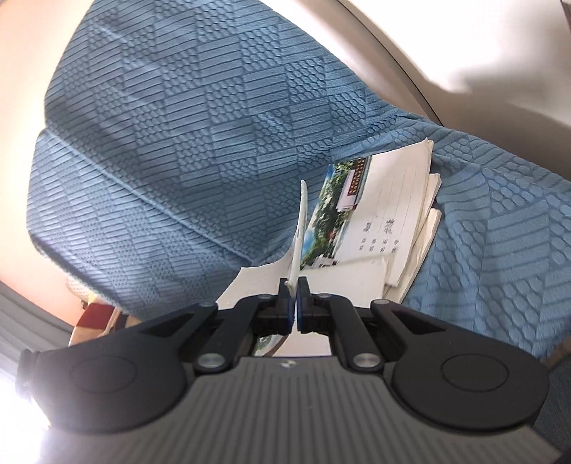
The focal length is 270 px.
Which is further off, the spot at (183, 333) or the spot at (239, 66)?
the spot at (239, 66)
Straight-line distance, the spot at (150, 206) to the spot at (283, 132), in centimeters?
24.7 centimeters
Need depth of the spot at (150, 206) from the camera. I need it in centimeters.
39.5 centimeters
Any idea how far the spot at (273, 121) is from the spot at (183, 333), in centimeters?
33.6 centimeters
depth of the spot at (273, 121)
I need it in centimeters.
35.0 centimeters
From where this photo was taken, how far away is the spot at (80, 136), in centimeters?
29.3 centimeters
Is the spot at (409, 154) less than 52 centimeters away from where the picture was taken?
yep
